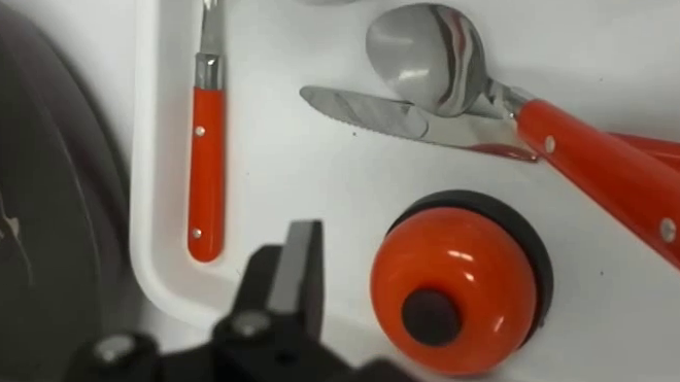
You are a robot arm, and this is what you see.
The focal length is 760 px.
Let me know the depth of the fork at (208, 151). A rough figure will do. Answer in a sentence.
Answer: The fork at (208, 151) lies at roughly 36 cm from the camera.
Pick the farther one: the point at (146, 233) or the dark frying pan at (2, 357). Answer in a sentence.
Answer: Measured from the camera, the farther of the point at (146, 233) and the dark frying pan at (2, 357) is the dark frying pan at (2, 357).
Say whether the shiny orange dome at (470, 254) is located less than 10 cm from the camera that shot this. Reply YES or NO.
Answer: NO.
